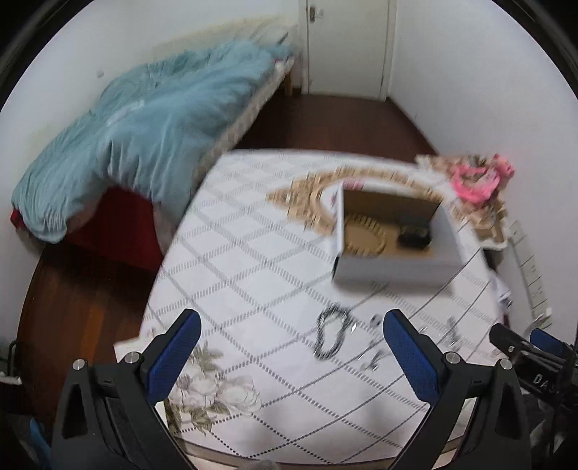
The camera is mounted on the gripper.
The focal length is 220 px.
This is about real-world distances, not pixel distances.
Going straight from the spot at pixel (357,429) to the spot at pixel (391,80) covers 2645 mm.
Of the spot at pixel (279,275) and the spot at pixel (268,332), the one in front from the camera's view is the spot at pixel (268,332).
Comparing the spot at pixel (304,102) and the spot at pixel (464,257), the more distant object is the spot at pixel (304,102).
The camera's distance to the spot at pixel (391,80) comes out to 1672 mm.
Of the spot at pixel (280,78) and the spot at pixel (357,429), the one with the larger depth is the spot at pixel (280,78).
